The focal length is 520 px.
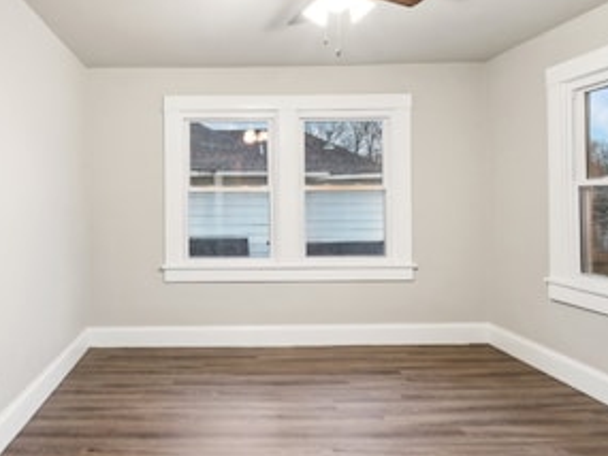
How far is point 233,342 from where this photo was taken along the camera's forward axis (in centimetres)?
428

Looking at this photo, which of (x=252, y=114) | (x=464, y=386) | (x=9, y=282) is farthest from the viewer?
(x=252, y=114)

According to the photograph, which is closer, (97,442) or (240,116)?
(97,442)

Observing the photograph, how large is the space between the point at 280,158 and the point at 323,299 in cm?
122

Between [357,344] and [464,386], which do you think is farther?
[357,344]

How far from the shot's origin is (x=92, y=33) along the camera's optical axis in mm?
3090

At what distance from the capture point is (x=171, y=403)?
3031 millimetres

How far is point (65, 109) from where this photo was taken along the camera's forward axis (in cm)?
335

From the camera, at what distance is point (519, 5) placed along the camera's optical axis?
10.5ft

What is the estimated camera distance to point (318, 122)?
4.41 m

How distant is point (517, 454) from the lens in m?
2.72

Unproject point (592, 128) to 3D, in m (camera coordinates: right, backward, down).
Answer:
(1.75, -3.64, -0.65)

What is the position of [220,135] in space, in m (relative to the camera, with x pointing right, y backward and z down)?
(-0.75, -4.28, -0.80)

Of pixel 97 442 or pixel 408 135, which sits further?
pixel 408 135

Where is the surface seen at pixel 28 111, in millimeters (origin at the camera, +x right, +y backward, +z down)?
(-1575, -2652, -660)

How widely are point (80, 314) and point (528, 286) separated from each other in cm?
335

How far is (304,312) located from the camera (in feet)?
14.4

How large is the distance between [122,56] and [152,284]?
1842mm

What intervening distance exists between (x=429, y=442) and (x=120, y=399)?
5.70ft

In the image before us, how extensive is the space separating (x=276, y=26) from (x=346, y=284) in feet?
7.22

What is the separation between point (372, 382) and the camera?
11.8 feet

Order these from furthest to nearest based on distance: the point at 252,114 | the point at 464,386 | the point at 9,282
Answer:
the point at 252,114 → the point at 464,386 → the point at 9,282

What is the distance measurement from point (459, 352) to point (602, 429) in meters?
1.33
